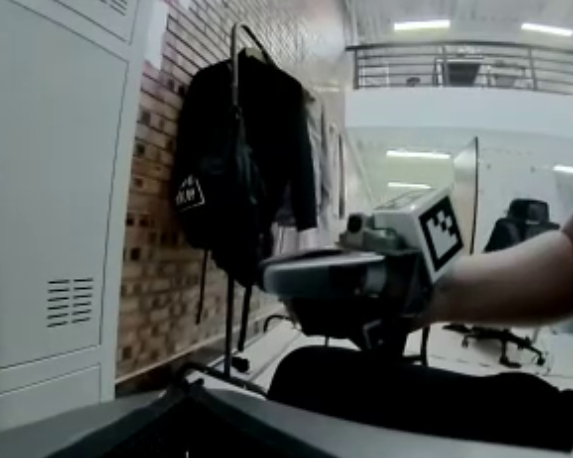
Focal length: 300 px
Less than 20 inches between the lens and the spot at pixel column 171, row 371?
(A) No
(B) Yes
(A)
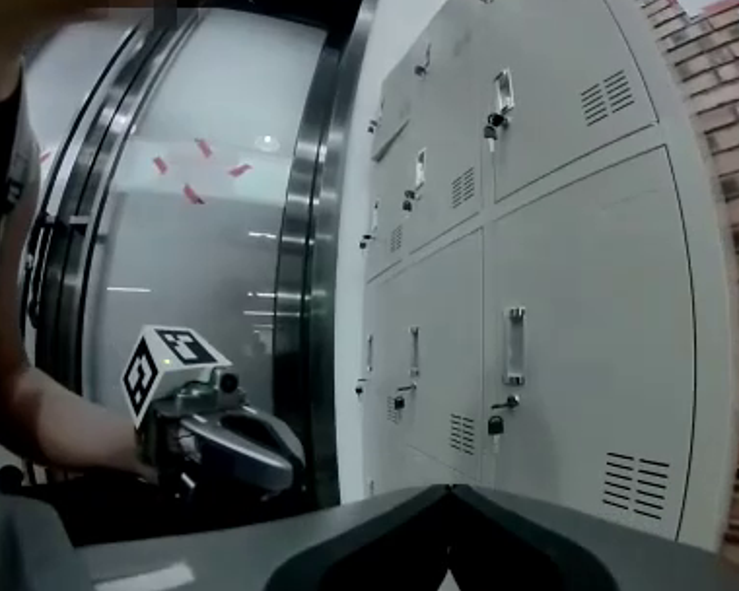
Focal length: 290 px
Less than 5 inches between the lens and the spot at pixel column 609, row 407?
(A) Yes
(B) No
(B)
